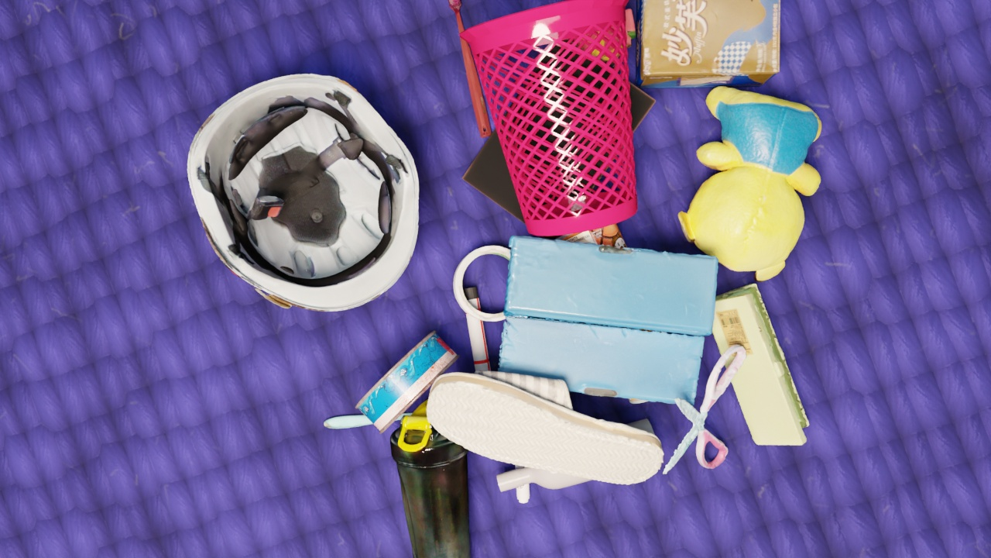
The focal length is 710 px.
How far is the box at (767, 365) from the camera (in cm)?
85.1
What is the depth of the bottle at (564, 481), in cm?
86.3
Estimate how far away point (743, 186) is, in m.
0.79
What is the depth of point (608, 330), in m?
0.77
